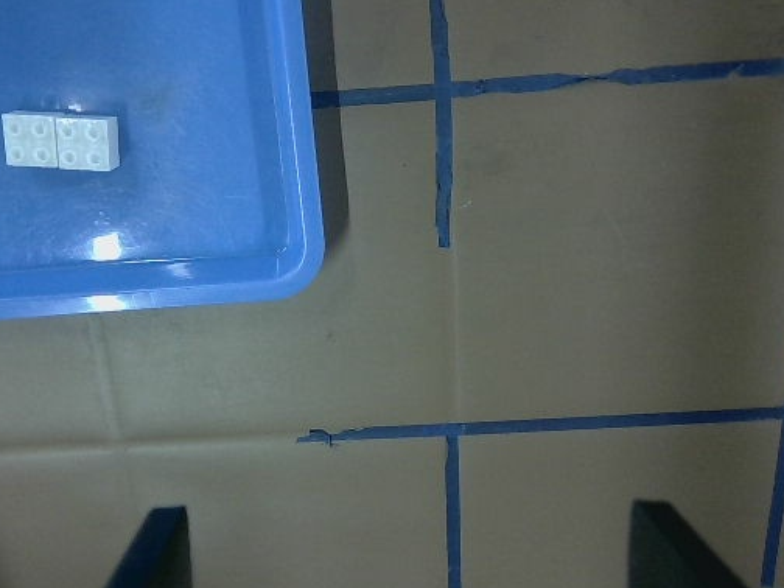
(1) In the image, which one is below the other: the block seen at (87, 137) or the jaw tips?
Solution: the jaw tips
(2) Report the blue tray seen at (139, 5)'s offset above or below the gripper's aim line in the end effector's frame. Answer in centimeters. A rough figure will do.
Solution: up by 19 cm
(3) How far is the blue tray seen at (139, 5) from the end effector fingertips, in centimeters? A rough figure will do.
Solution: 38 cm
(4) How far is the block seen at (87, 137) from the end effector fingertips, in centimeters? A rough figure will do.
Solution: 36 cm
